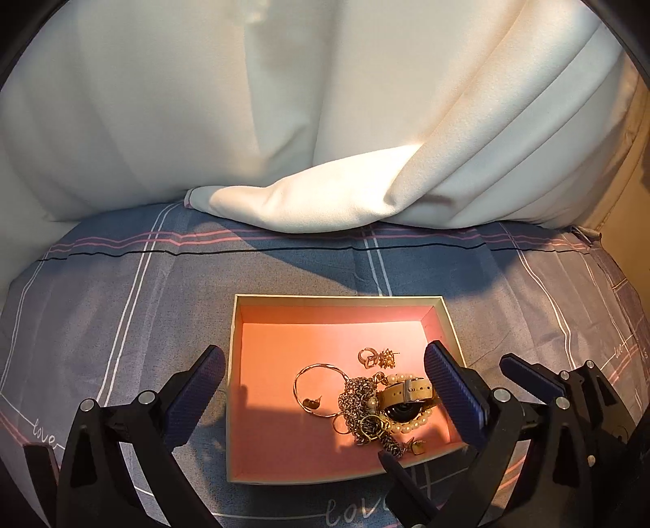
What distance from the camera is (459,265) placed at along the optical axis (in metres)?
0.320

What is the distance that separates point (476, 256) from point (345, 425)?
0.308 meters

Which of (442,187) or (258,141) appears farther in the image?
(258,141)

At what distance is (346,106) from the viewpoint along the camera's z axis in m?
0.204

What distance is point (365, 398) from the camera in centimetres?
20.0

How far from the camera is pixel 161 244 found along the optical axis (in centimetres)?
29.0

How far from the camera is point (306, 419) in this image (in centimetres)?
18.8

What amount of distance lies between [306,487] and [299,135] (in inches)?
15.03

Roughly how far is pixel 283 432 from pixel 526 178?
1.278 feet

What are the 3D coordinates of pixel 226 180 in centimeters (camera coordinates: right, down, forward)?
(-13.8, -13.0, 31.4)

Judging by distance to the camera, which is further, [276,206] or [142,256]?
[142,256]

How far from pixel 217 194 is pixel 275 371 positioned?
22.5 centimetres

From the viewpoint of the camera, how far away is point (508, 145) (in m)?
0.161

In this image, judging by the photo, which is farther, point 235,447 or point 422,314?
point 422,314

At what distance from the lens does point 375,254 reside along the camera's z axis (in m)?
0.319

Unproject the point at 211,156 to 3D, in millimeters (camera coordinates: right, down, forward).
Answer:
(-142, -147, 265)

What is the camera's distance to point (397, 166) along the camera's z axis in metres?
0.194
